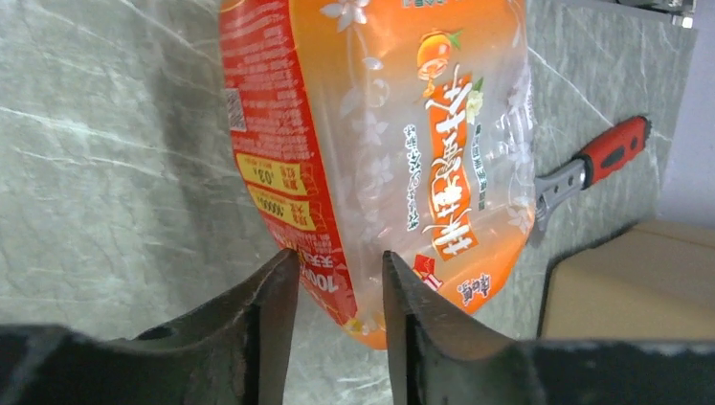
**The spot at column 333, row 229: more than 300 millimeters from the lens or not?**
No

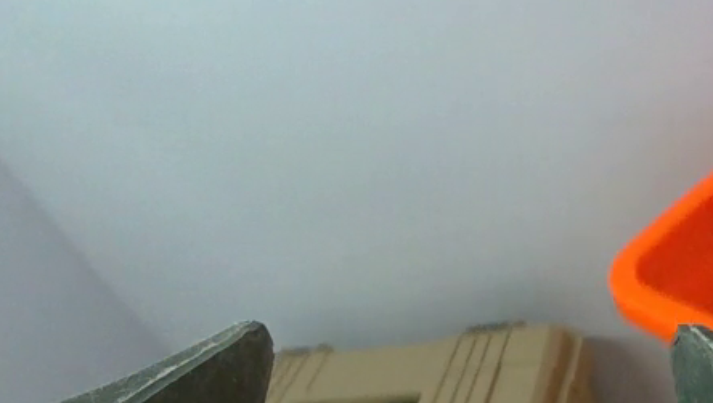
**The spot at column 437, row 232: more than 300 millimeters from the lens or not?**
Yes

